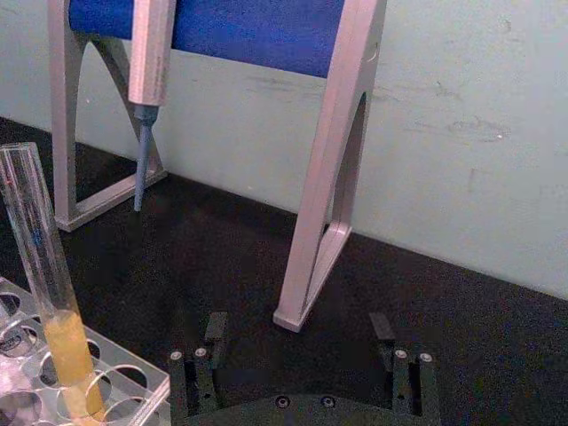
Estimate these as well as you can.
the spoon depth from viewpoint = Not in frame
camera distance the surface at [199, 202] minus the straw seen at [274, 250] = Straw not found
